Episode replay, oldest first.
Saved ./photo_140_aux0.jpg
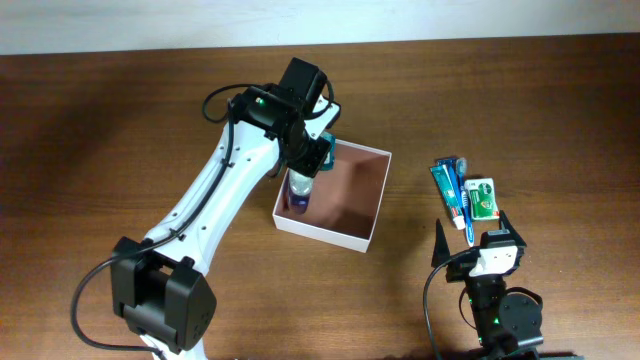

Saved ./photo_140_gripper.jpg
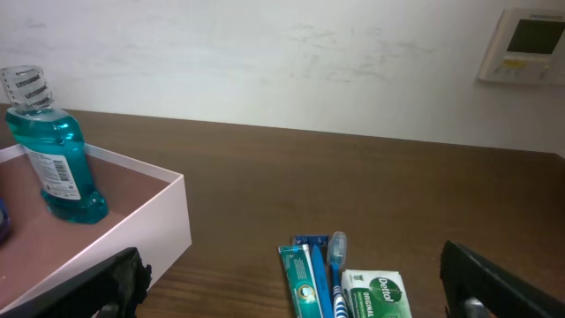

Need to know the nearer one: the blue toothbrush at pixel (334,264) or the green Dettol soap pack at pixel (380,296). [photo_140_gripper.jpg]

The green Dettol soap pack

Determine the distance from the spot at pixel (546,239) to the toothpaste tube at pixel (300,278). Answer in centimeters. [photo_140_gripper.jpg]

34 cm

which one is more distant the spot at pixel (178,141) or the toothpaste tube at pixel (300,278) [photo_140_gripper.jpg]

The spot at pixel (178,141)

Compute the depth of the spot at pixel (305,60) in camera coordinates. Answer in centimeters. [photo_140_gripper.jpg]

57 cm

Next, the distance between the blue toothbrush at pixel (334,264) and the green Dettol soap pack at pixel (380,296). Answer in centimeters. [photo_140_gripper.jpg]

6 cm

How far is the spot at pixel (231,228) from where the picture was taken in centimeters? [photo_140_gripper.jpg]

35 cm

